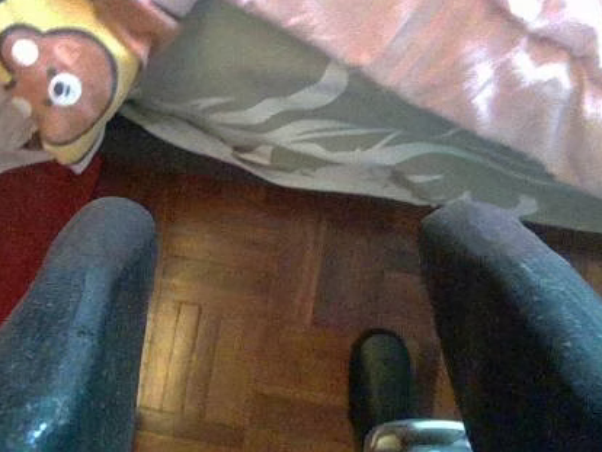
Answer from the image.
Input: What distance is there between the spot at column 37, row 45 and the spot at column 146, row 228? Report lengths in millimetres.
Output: Estimated: 177 millimetres.
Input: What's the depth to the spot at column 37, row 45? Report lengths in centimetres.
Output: Depth: 23.0 centimetres.
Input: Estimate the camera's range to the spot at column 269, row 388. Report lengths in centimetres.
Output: 67.7 centimetres, roughly.
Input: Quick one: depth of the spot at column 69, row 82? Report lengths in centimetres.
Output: The depth is 23.7 centimetres.
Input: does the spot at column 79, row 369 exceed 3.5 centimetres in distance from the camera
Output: Yes.
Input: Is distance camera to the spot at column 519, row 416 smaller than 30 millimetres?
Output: No.
